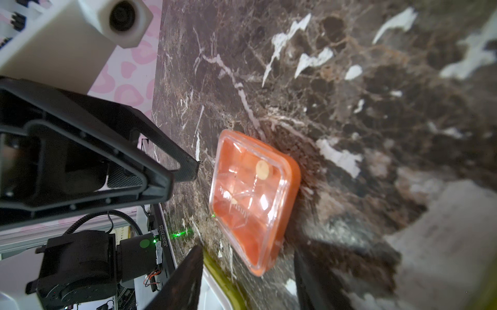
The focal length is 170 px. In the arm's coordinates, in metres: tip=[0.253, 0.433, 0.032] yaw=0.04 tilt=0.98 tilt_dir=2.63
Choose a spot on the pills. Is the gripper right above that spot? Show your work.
Pills: pixel (262, 170)
Where the gripper would land: (259, 249)
Offset right in the image ≈ -0.002 m
Offset up in the image ≈ 0.042 m
Image right, in the arm's axes = (cos(yaw), sin(yaw)) = (cos(0.04), sin(0.04)) = (0.999, 0.040)
Image up, in the arm's axes = (-sin(yaw), cos(yaw)) = (-0.040, 0.999)
Move = offset right · image right + offset up · image up = -0.002 · (0.999, 0.040) + 0.042 · (-0.040, 0.999) = (-0.004, 0.042) m
Target = tip + move = (0.253, 0.433) + (-0.004, 0.042) = (0.249, 0.475) m
Length of the move = √((-0.004)² + 0.042²) = 0.042 m
Lined up (within 0.02 m)? 0.042 ≥ 0.02, so no
